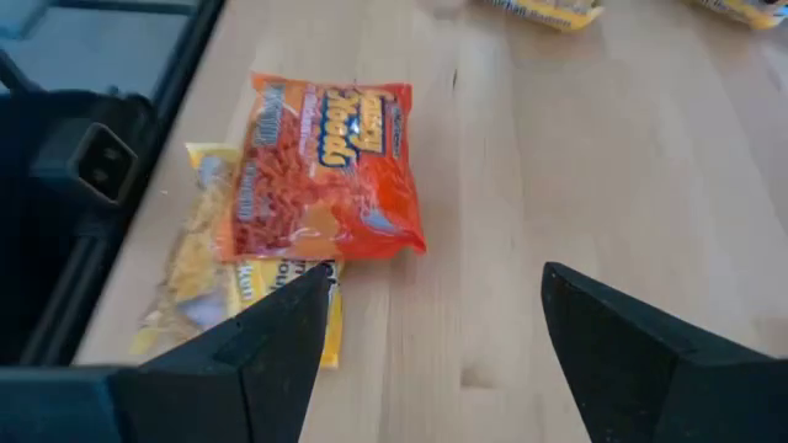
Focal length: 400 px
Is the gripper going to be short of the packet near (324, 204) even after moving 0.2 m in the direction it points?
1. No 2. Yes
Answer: 1
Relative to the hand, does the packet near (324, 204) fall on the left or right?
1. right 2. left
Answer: 2
